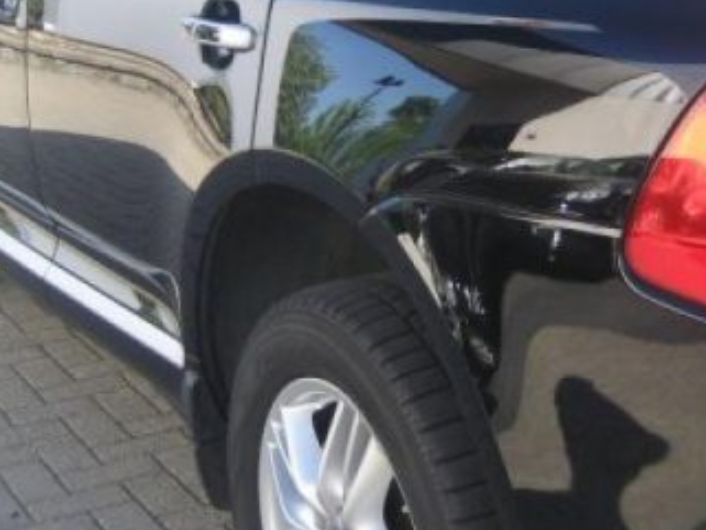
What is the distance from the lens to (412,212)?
2.32 metres

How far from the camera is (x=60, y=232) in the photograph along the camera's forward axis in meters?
3.72

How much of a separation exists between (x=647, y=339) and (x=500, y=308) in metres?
0.24

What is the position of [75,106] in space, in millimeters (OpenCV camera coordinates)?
(-557, -319, 3419)

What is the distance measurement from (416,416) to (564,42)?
0.57m

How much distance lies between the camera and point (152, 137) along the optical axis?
10.1 ft

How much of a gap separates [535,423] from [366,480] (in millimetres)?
518

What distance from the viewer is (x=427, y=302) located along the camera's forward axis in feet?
7.60

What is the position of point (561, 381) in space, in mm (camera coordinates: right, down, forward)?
(258, 144, 2097)

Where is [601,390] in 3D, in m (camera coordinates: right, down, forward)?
(0.30, 0.15, 2.05)

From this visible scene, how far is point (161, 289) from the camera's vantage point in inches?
128

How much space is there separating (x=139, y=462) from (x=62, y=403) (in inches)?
18.7

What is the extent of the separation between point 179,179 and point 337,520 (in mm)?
694

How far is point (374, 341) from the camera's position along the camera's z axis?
244 centimetres

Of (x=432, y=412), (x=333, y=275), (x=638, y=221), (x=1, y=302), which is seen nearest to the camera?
(x=638, y=221)

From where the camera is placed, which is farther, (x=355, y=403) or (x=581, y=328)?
(x=355, y=403)

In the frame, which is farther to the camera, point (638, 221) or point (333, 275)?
point (333, 275)

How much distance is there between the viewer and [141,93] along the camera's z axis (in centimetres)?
310

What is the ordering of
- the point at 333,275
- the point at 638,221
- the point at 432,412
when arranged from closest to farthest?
the point at 638,221 < the point at 432,412 < the point at 333,275

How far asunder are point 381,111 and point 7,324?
2.98 meters

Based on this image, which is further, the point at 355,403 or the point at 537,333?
the point at 355,403

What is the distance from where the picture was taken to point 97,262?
3.53 m

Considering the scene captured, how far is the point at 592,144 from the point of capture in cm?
204
